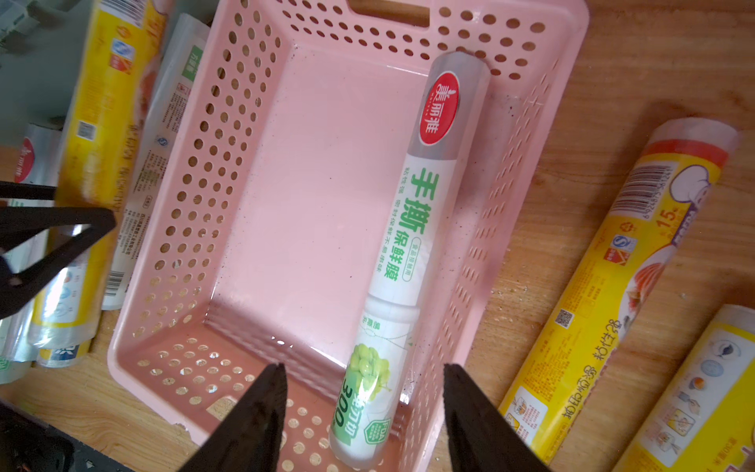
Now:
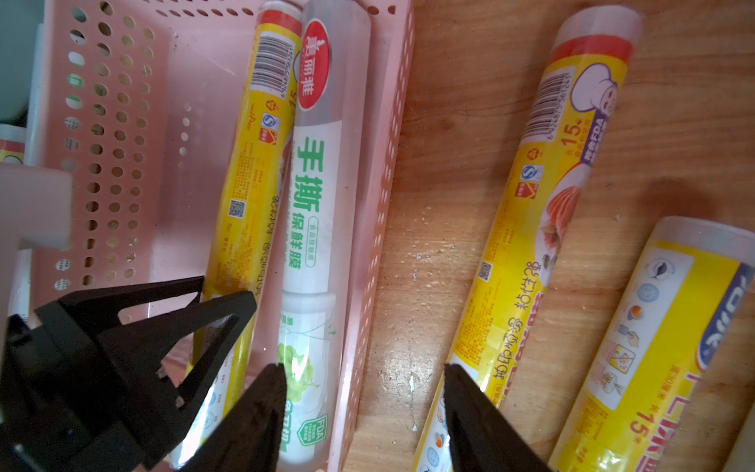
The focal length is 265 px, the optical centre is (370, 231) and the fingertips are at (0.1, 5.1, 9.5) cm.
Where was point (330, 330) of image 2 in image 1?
[409, 341]
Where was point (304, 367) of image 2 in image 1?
[382, 370]
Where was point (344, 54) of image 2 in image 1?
[469, 105]
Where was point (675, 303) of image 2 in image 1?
[739, 382]
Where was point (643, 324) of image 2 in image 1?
[705, 395]
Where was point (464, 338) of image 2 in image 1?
[535, 374]
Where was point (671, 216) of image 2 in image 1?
[738, 305]
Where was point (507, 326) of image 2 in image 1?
[582, 372]
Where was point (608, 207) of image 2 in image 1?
[676, 284]
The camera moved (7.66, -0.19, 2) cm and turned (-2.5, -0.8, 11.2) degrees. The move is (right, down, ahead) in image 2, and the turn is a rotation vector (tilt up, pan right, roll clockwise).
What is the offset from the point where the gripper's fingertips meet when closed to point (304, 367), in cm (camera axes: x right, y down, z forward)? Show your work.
In image 1: (382, 370)
Lens distortion: small
Without the rotation = (382, 370) rotated by (2.5, 0.8, -11.2) degrees = (411, 351)
Shift in x = 411 - 304 = 107 px
Pixels from centre = 411 - 370 = 41 px
Depth = (focal length * move right - pixels from centre * move ahead) / shift = (265 * 7.66 - 41 * 2) / 107 = (2029.9 - 82) / 107 = 1947.9 / 107 = 18.2 cm
Right of the camera ≈ -4.5 cm
Down from the camera ≈ 8.8 cm
Offset = (right, down, depth) - fingertips = (-4.5, 8.8, 18.2) - (0.1, 5.1, 9.5) = (-4.6, 3.7, 8.7) cm
Between the fingers? no
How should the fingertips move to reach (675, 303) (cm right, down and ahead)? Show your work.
In image 1: (739, 382)
Lens distortion: small
Without the rotation = (739, 382) rotated by (2.5, 0.8, -11.2) degrees = (765, 296)
Shift in x = 765 - 675 = 90 px
Pixels from centre = 765 - 370 = 395 px
Depth = (focal length * move right - pixels from centre * move ahead) / shift = (265 * 7.66 - 395 * 2) / 90 = (2029.9 - 790) / 90 = 1239.9 / 90 = 13.8 cm
Right of the camera ≈ 16.0 cm
Down from the camera ≈ 3.6 cm
Offset = (right, down, depth) - fingertips = (16.0, 3.6, 13.8) - (0.1, 5.1, 9.5) = (15.9, -1.5, 4.3) cm
Between the fingers? no
